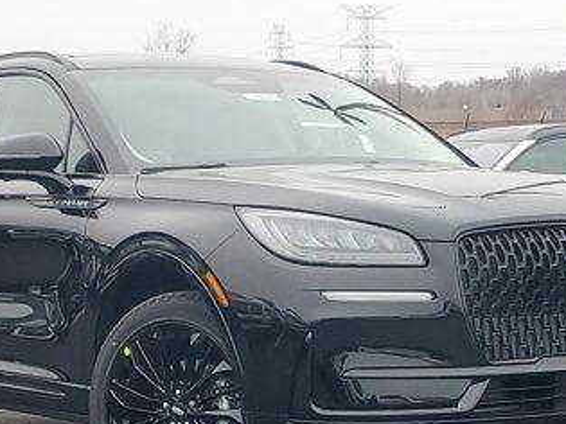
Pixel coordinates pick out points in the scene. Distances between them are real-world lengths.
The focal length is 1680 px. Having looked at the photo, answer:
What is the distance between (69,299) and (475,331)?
1708mm

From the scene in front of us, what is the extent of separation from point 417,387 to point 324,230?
603mm

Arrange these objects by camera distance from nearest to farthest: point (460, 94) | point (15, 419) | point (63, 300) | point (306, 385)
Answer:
point (306, 385) < point (63, 300) < point (15, 419) < point (460, 94)

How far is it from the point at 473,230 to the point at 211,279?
89 centimetres

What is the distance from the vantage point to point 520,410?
541 cm

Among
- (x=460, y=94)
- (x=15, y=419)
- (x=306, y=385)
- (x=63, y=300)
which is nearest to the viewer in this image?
(x=306, y=385)

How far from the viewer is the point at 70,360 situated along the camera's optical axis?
6.31 meters

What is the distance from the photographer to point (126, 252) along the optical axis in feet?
19.9

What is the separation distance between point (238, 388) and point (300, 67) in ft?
8.39

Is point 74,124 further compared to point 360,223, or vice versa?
point 74,124

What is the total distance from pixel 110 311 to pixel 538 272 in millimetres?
1610

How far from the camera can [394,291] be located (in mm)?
5358

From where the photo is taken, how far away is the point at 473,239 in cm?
549

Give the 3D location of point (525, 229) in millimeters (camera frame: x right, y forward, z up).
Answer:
(805, 5593, -57)

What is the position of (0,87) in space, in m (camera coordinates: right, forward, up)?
(-1.25, 7.44, 0.55)

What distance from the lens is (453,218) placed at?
18.1 ft

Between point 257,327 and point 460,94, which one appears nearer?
point 257,327

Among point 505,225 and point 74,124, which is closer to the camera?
point 505,225

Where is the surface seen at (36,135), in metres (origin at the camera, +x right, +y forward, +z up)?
(-0.95, 6.47, 0.29)

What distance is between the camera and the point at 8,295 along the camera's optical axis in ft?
22.1

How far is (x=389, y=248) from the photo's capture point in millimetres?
5441

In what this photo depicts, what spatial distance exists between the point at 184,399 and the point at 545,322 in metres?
1.26

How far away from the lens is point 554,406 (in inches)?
215
